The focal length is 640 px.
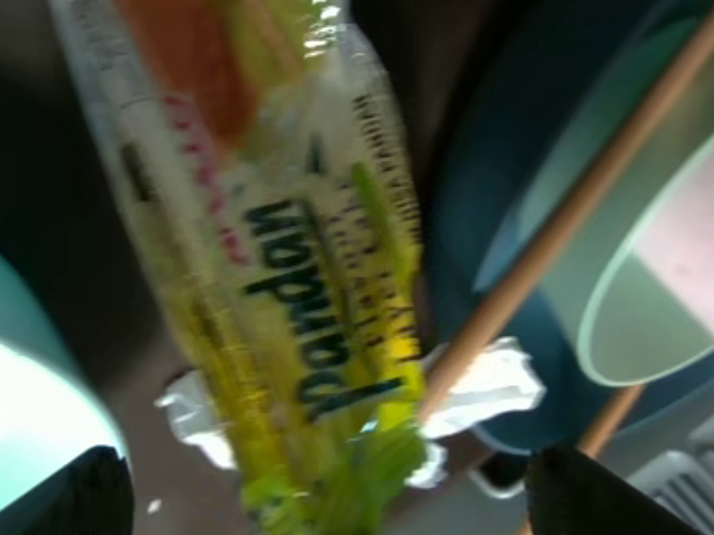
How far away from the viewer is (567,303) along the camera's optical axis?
17.3 centimetres

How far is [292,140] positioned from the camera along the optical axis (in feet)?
0.388

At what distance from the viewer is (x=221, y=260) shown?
0.352 feet

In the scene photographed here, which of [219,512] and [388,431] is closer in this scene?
[388,431]

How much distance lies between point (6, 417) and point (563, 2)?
15.9 cm

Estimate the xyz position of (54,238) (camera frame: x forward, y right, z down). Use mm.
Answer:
(139, -68, -6)

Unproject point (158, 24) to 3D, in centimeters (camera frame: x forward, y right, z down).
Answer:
(10.6, -3.4, -4.2)

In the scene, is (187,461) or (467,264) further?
(187,461)

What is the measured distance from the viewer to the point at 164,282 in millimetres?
104

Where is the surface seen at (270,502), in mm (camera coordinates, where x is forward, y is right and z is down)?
(101, -14, 37)

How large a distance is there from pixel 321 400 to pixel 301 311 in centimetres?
1.6

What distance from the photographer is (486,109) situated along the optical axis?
0.145m

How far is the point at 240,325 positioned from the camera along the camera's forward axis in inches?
4.18

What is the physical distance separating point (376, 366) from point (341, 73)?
56 millimetres

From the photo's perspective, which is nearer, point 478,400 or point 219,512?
point 478,400

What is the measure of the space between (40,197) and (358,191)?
2.66 inches

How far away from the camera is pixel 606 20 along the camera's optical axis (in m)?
0.119

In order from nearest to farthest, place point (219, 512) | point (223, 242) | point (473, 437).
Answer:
point (223, 242) → point (219, 512) → point (473, 437)

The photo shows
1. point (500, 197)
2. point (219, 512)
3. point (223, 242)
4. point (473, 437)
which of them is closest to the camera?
point (223, 242)

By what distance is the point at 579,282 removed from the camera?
0.543ft

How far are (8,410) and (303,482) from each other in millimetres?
89

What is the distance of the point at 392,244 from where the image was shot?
127 mm
